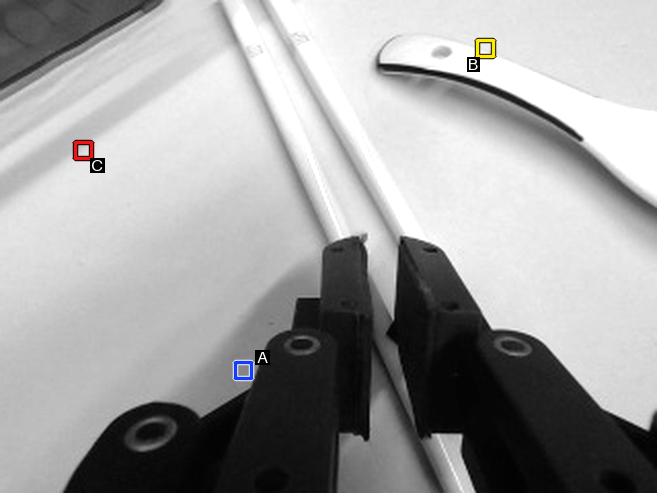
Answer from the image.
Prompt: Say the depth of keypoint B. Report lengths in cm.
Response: 15.6 centimeters.

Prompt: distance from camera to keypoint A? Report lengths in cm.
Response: 10.8 centimeters.

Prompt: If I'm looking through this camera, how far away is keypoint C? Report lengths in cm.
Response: 13.0 centimeters.

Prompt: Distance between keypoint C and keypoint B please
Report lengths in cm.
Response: 13.6 centimeters.

